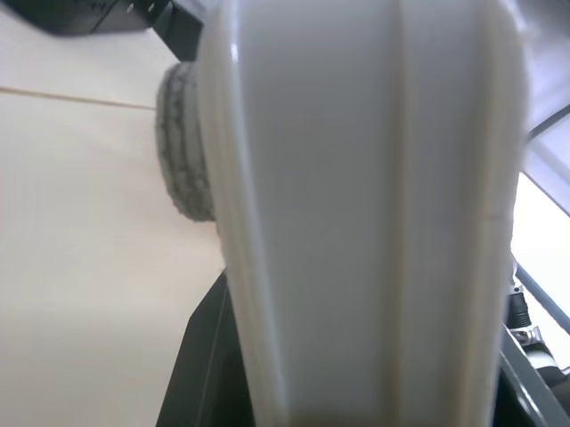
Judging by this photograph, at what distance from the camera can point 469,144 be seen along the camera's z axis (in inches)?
2.10

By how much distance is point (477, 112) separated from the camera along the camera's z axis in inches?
2.07

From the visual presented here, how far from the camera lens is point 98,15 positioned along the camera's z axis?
15.68 inches

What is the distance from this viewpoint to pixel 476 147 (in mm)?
53

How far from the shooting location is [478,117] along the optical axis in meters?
0.05

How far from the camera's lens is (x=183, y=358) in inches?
2.38

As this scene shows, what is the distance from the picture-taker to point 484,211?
2.19 inches

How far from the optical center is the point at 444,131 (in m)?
0.05

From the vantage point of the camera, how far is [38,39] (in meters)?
0.34
